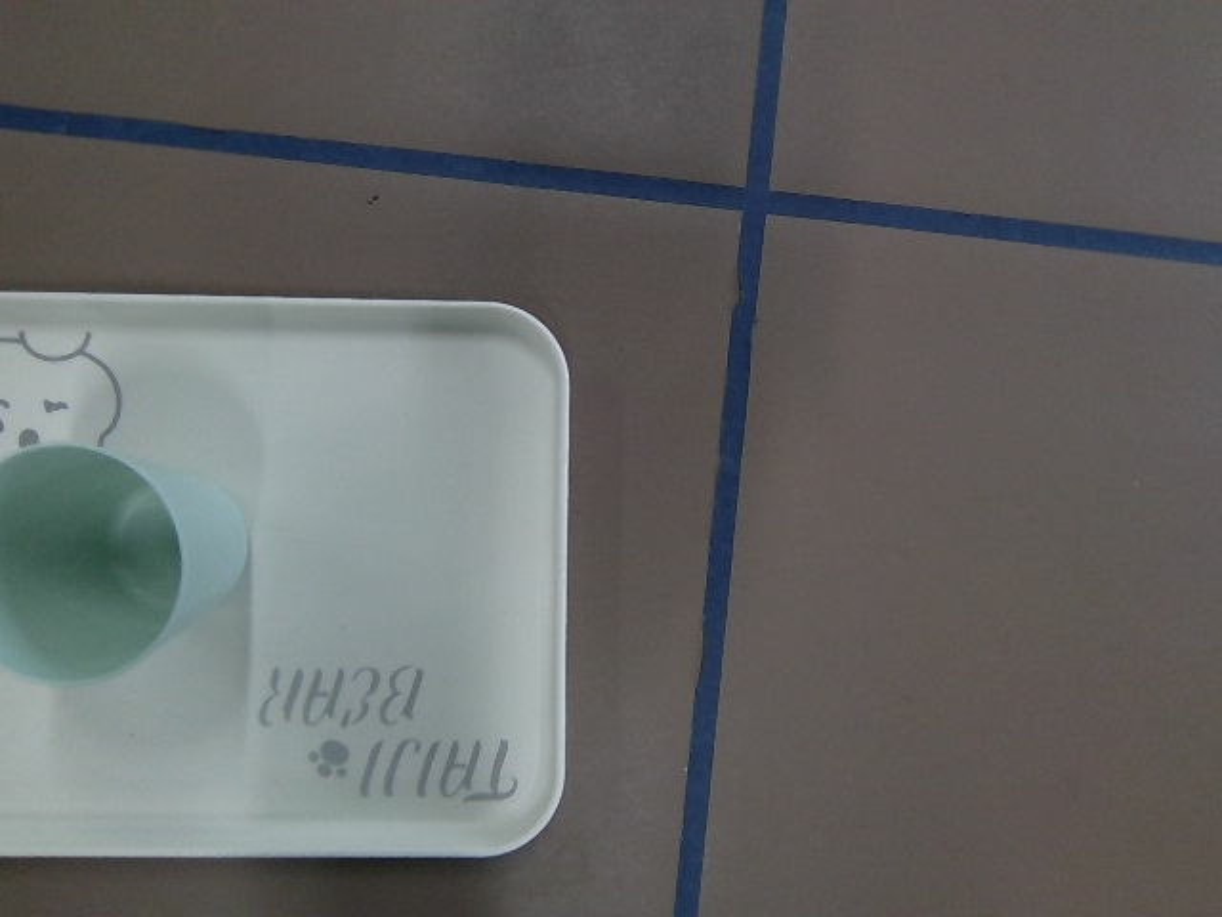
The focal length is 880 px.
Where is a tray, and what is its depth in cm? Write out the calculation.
Position in the image: (367, 705)
Opposite edges: (284, 298), (284, 854)
Size in pixels = 854 - 298 = 556 px
Physical size ~ 22.3 cm
Distance from the camera = focal length * physical size / size in pixels = 880 * 22.3 / 556 = 35.3 cm
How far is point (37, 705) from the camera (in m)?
0.354
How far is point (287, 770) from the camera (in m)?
0.357
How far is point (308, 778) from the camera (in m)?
0.357
